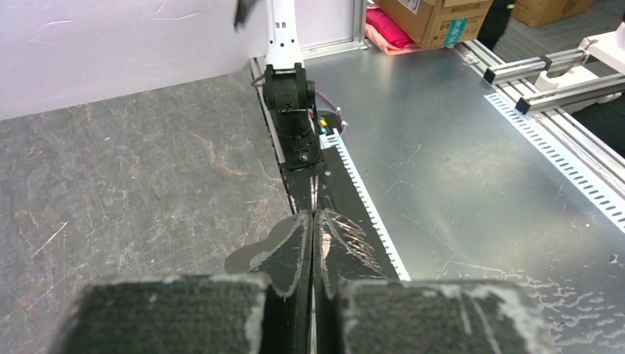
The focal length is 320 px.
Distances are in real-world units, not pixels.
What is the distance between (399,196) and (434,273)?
13.9cm

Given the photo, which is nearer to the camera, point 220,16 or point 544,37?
point 220,16

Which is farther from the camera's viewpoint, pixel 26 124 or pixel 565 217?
pixel 26 124

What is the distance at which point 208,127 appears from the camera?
0.669 m

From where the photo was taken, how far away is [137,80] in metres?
0.781

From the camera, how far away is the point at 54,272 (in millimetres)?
476

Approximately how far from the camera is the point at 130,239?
508mm

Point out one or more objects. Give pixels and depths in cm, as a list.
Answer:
- metal bench (472, 147): 59.8 cm

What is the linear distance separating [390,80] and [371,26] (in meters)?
0.208

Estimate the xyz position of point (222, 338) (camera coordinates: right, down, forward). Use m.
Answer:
(-0.009, 0.015, 0.030)

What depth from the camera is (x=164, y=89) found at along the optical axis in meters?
0.762

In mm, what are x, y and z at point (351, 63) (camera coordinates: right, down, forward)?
(86, -288, 796)

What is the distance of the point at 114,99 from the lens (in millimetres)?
747

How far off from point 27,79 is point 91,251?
494mm

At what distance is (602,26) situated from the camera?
2520 mm

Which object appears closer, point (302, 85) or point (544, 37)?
point (302, 85)

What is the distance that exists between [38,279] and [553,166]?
858mm

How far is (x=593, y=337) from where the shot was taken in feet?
1.278
